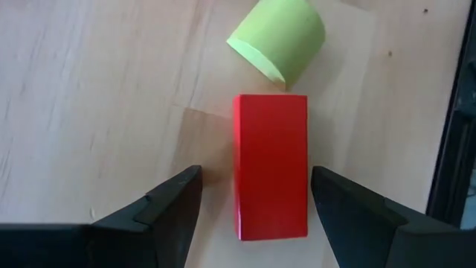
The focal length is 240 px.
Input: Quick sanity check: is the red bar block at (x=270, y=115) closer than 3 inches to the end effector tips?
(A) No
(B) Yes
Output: B
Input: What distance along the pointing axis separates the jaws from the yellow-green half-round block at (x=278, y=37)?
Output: 0.3 inches
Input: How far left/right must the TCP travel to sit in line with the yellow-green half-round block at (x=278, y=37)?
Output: 0.2 inches to the right
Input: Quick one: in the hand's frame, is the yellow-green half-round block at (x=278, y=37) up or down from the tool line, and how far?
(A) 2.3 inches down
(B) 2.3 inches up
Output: B
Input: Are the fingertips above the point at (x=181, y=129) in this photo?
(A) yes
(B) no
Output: B
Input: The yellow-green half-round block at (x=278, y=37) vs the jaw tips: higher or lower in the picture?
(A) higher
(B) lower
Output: A
